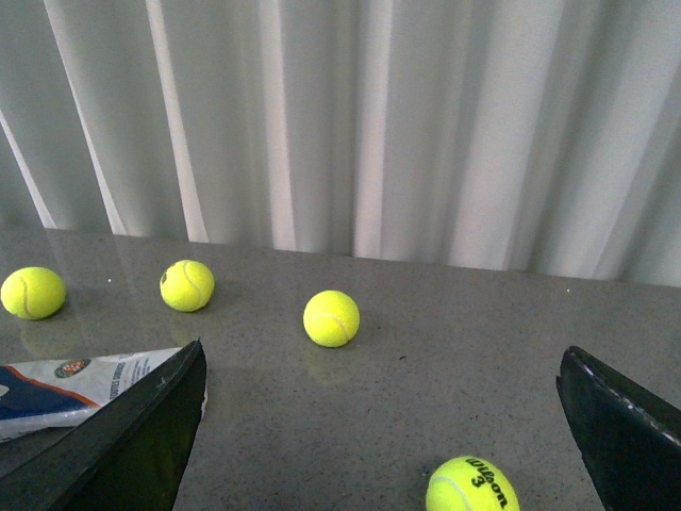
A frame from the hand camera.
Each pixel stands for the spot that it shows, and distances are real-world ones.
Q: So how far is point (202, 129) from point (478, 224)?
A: Roughly 448 millimetres
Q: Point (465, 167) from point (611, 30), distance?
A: Roughly 236 millimetres
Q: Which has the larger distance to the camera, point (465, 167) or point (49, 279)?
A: Point (465, 167)
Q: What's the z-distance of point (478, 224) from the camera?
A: Roughly 667 millimetres
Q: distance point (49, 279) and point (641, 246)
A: Roughly 865 millimetres
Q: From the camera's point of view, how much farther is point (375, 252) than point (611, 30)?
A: Roughly 197 millimetres
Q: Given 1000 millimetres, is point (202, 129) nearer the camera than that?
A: Yes
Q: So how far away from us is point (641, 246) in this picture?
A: Roughly 666 millimetres
